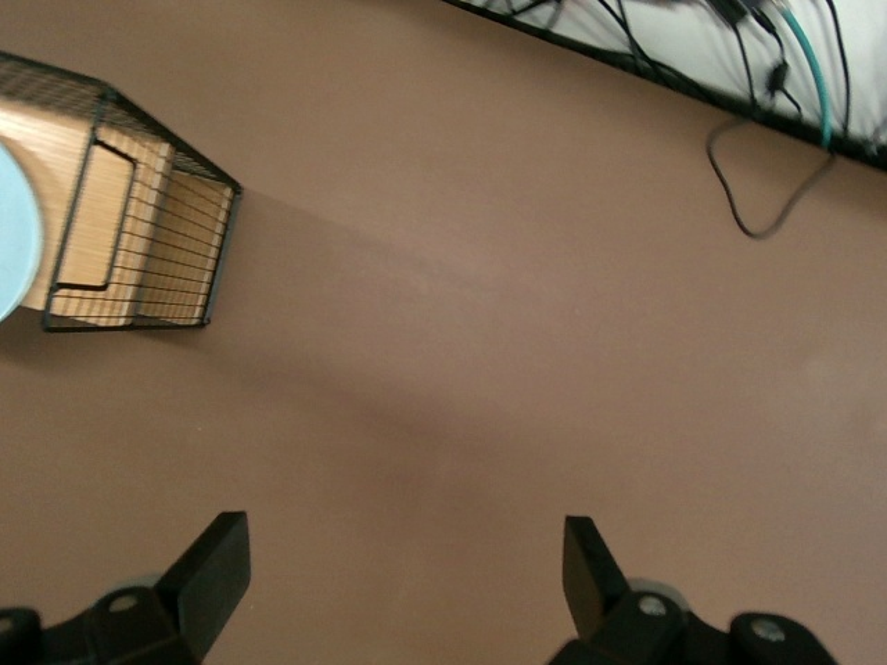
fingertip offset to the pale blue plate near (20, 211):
left 306 mm, then up 124 mm, then forward 252 mm
